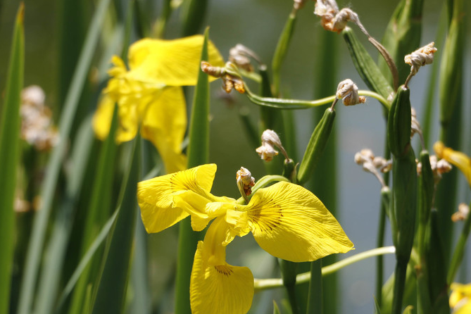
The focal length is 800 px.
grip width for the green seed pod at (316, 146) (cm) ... 0.6
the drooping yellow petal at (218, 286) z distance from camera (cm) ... 31.0
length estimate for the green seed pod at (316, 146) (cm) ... 3.1
